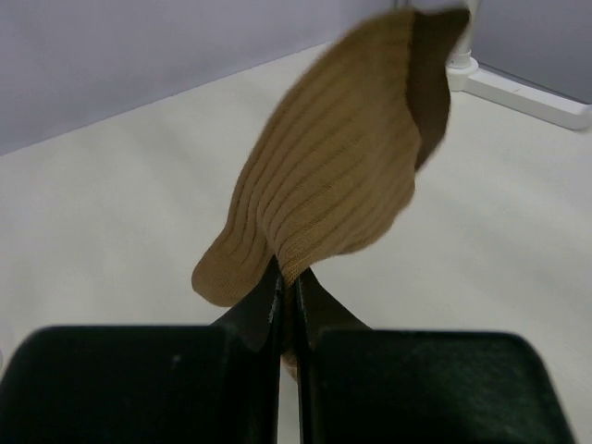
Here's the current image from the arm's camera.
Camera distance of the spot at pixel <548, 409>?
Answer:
3.0 cm.
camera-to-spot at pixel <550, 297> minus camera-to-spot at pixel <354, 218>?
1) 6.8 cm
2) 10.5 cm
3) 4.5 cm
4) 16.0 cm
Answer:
4) 16.0 cm
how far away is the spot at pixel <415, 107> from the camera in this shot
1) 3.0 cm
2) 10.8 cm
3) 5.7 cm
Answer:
2) 10.8 cm
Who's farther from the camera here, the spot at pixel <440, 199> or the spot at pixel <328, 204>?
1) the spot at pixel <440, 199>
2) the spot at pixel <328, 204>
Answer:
1) the spot at pixel <440, 199>
